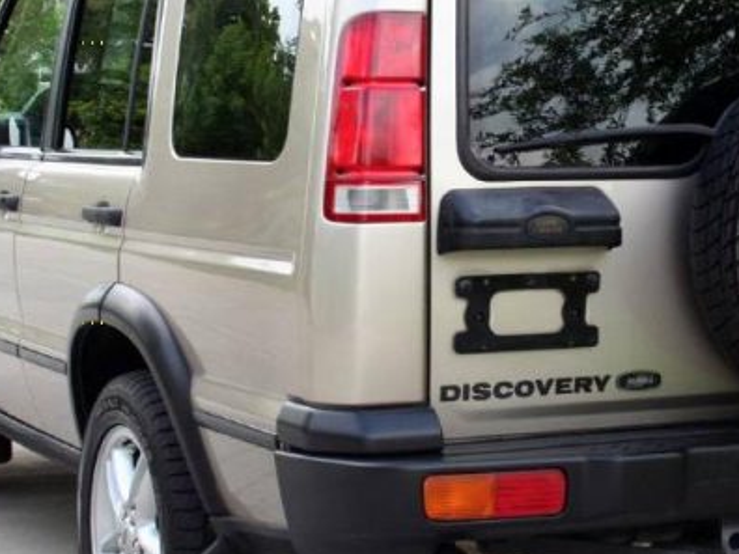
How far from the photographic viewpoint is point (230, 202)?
4.42 m

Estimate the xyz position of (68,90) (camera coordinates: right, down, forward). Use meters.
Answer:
(-0.88, -0.55, 5.65)

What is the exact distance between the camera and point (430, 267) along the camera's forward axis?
13.1 feet

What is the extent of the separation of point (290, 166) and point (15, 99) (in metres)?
2.24

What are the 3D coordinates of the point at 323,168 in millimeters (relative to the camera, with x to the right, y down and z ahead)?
(-96, -227, 4027)

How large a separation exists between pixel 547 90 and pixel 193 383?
110cm

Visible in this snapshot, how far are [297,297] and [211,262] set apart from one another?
0.45 meters

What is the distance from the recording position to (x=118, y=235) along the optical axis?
5.00 metres

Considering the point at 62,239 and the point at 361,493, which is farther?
the point at 62,239

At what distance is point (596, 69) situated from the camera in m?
4.27

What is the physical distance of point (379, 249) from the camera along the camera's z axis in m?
3.96

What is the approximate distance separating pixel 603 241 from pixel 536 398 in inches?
14.6

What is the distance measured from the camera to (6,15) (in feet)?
21.0

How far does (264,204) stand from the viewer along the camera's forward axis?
4258mm

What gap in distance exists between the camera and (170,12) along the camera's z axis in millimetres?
4899

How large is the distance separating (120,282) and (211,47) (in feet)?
2.26

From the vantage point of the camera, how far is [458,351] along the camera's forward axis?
4032mm

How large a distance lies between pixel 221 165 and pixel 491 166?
724 millimetres

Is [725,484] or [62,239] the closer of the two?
[725,484]

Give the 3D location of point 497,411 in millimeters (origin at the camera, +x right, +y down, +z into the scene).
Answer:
(273, 287, 4094)
